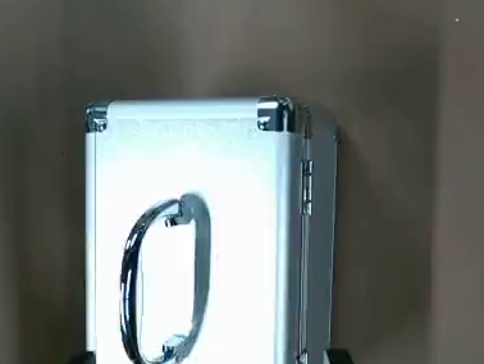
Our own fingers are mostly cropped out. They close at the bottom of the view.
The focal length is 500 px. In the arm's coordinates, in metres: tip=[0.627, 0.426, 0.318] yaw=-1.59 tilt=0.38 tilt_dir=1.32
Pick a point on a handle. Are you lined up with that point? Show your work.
Handle: at (165, 282)
Where the gripper would land: (358, 239)
Error right in the picture ≈ -0.105 m
Error up in the picture ≈ -0.013 m
Picture right, in the arm's axes = (cos(yaw), sin(yaw)) = (cos(-1.59), sin(-1.59)) = (-0.019, -1.000)
Picture up, in the arm's axes = (-sin(yaw), cos(yaw)) = (1.000, -0.019)
Move = error right × picture right + error up × picture up = -0.105 × (-0.019, -1.000) + (-0.013) × (1.000, -0.019) = (-0.011, 0.105) m
New position = tip + move = (0.627, 0.426) + (-0.011, 0.105) = (0.616, 0.531) m
Length of the move = √((-0.011)² + 0.105²) = 0.106 m
Lined up (within 0.02 m)? 0.106 ≥ 0.02, so no
